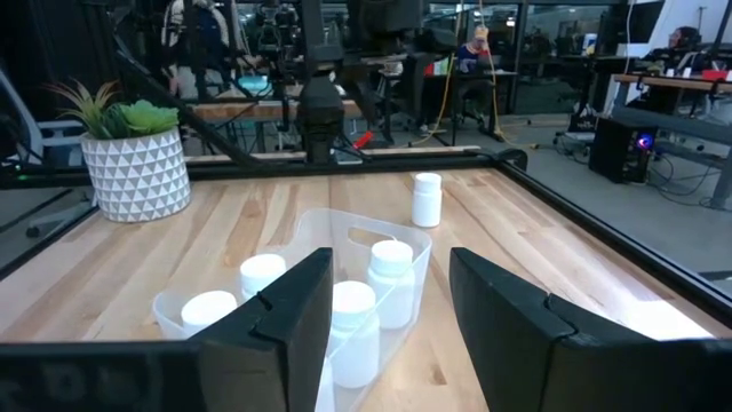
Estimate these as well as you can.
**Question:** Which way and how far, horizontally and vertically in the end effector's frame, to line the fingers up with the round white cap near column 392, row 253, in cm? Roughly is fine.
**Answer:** 1 cm to the right and 9 cm down

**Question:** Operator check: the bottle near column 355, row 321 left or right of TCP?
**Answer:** left

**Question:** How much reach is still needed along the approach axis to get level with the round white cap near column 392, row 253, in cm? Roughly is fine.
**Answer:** ~19 cm

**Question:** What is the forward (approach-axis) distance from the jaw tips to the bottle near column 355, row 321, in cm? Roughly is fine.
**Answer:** ~11 cm

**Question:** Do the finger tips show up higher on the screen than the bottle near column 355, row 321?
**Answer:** yes

